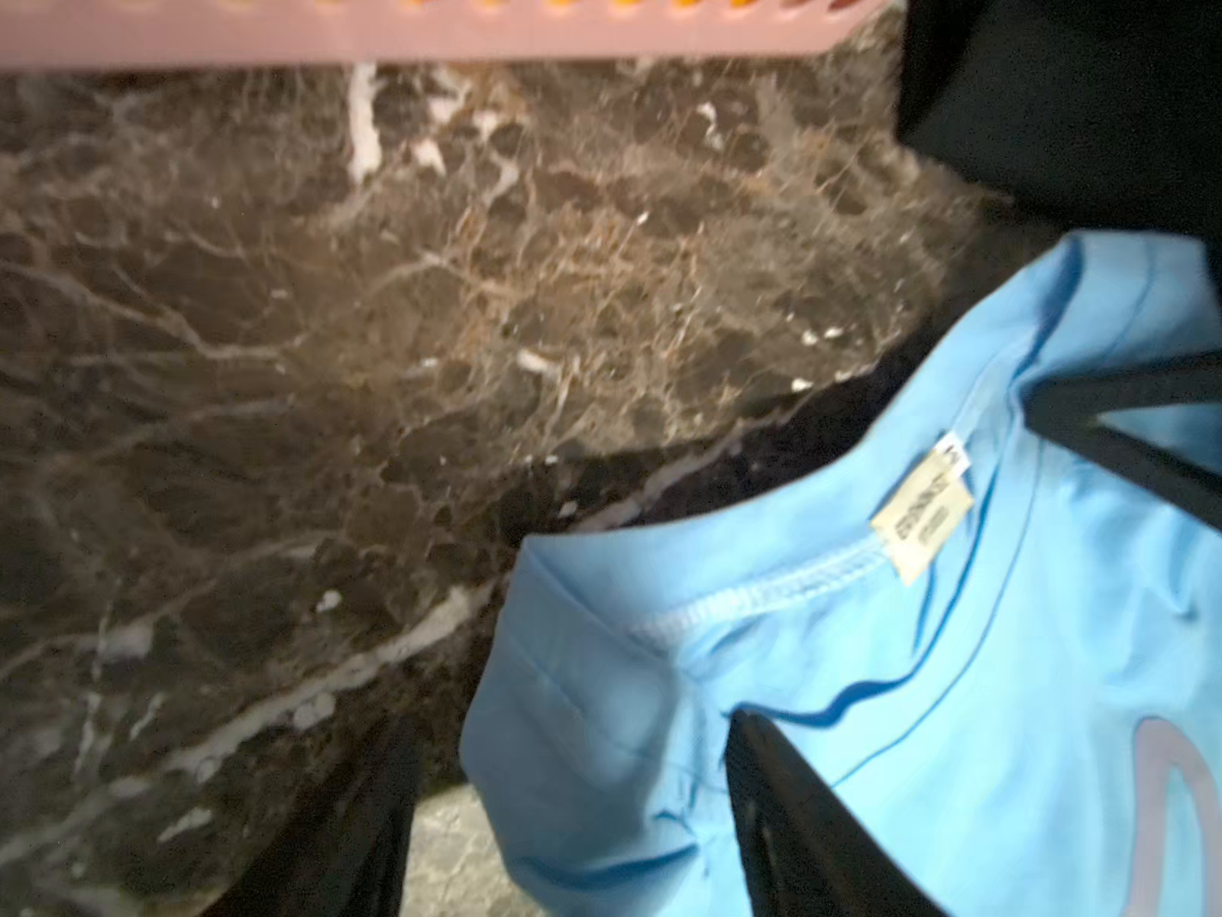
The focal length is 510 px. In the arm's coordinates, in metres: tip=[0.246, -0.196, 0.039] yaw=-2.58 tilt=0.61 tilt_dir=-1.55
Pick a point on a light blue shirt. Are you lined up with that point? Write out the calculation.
Light blue shirt: pixel (1029, 708)
Going straight down, the gripper lands at: (534, 682)
Gap right in the picture ≈ 0.145 m
Gap up in the picture ≈ -0.019 m
Picture right, in the arm's axes = (cos(yaw), sin(yaw)) = (cos(-2.58), sin(-2.58)) = (-0.846, -0.533)
Picture up, in the arm's axes = (-sin(yaw), cos(yaw)) = (0.533, -0.846)
Move = gap right × picture right + gap up × picture up = 0.145 × (-0.846, -0.533) + (-0.019) × (0.533, -0.846) = (-0.133, -0.061) m
Target = tip + move = (0.246, -0.196) + (-0.133, -0.061) = (0.113, -0.257) m
Length of the move = √((-0.133)² + (-0.061)²) = 0.146 m
Lined up (within 0.02 m)? 0.146 ≥ 0.02, so no
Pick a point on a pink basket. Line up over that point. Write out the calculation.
Pink basket: pixel (72, 43)
Going straight down, the gripper lands at: (534, 682)
Gap right in the picture ≈ -0.085 m
Gap up in the picture ≈ 0.115 m
Picture right, in the arm's axes = (cos(yaw), sin(yaw)) = (cos(-2.58), sin(-2.58)) = (-0.846, -0.533)
Picture up, in the arm's axes = (-sin(yaw), cos(yaw)) = (0.533, -0.846)
Move = gap right × picture right + gap up × picture up = -0.085 × (-0.846, -0.533) + 0.115 × (0.533, -0.846) = (0.133, -0.052) m
Target = tip + move = (0.246, -0.196) + (0.133, -0.052) = (0.379, -0.248) m
Length of the move = √(0.133² + (-0.052)²) = 0.143 m
Already lined up (within 0.02 m)? 0.143 ≥ 0.02, so no
